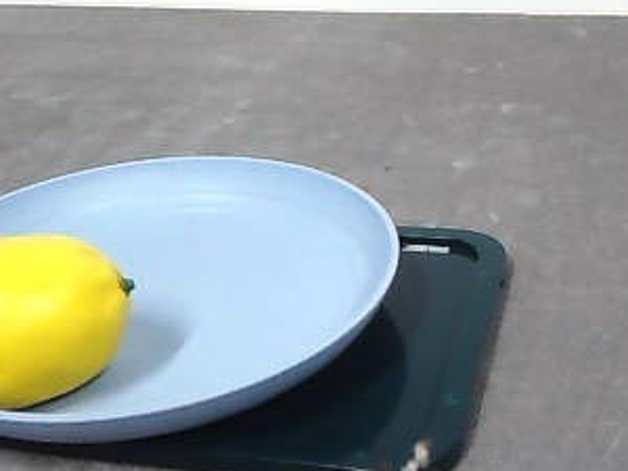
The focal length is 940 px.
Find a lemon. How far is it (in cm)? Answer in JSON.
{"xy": [11, 321], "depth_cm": 30.1}
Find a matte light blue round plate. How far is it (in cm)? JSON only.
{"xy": [262, 262], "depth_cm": 40.0}
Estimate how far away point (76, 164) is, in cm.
52.3
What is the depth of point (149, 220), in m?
0.427
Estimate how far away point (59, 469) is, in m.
0.316
